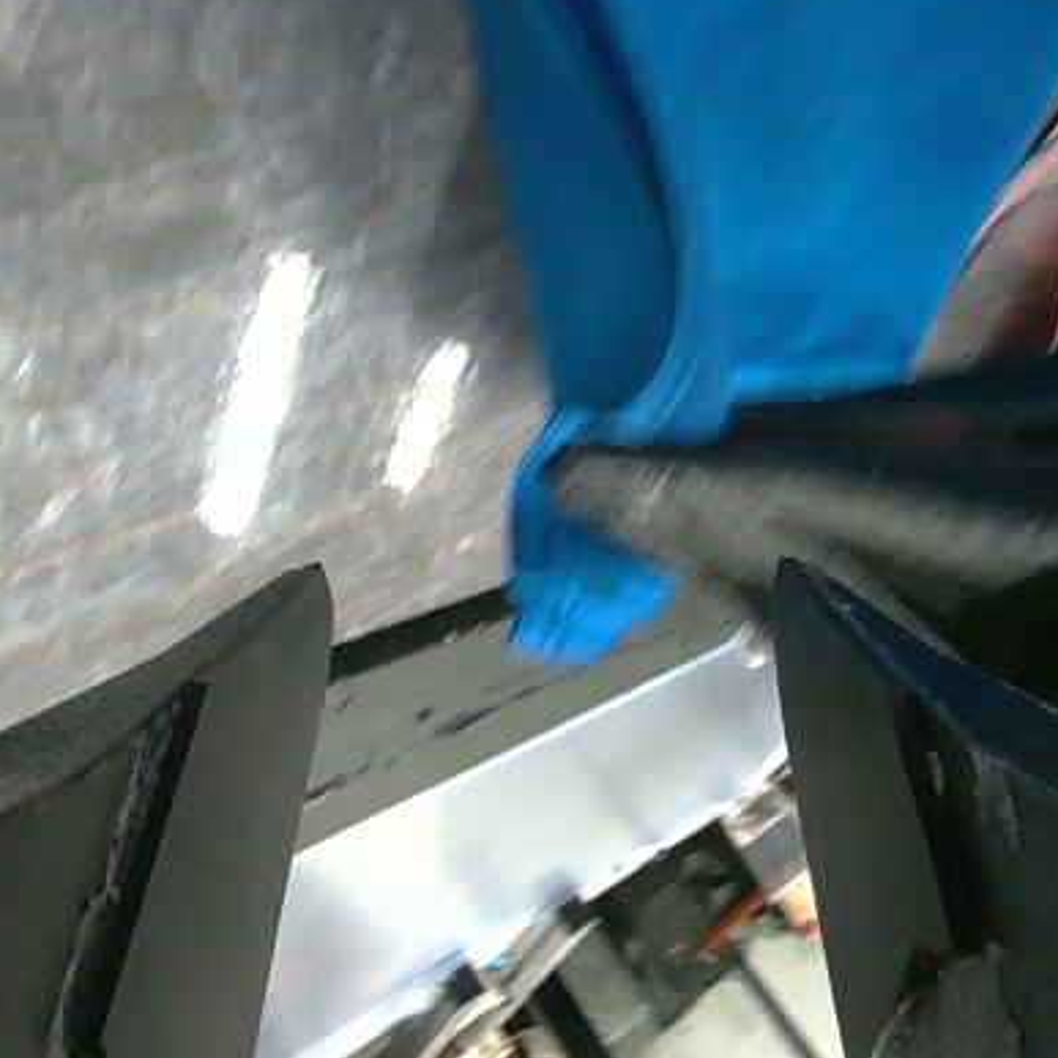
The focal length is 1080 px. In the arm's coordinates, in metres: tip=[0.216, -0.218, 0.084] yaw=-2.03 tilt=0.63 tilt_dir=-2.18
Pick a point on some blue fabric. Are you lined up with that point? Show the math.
Blue fabric: pixel (783, 20)
Going straight down, the gripper lands at: (280, 254)
Offset right in the image ~ 0.113 m
Offset up in the image ~ 0.004 m
Image right, in the arm's axes = (cos(yaw), sin(yaw)) = (cos(-2.03), sin(-2.03)) = (-0.443, -0.896)
Image up, in the arm's axes = (-sin(yaw), cos(yaw)) = (0.896, -0.443)
Move = offset right * image right + offset up * image up = 0.113 * (-0.443, -0.896) + 0.004 * (0.896, -0.443) = (-0.046, -0.103) m
Target = tip + move = (0.216, -0.218) + (-0.046, -0.103) = (0.170, -0.321) m
Distance to move = sqrt((-0.046)**2 + (-0.103)**2) = 0.113 m
Lined up (within 0.02 m)? 0.113 >= 0.02, so no
